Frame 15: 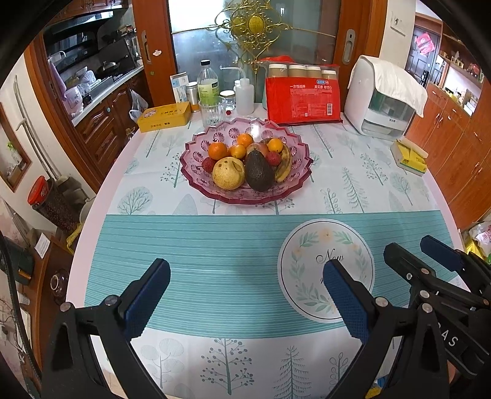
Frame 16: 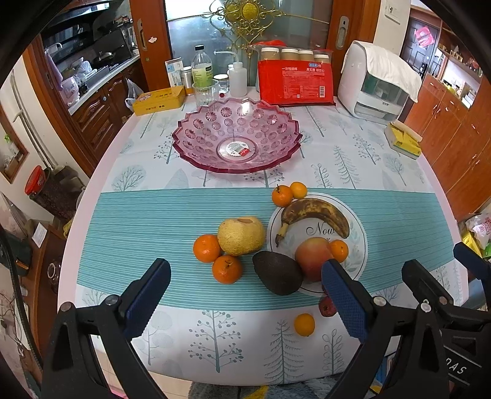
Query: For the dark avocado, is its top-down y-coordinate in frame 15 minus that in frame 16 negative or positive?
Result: Negative.
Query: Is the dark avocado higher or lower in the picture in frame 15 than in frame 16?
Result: Higher.
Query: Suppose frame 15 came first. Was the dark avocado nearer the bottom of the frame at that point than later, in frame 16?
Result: No.
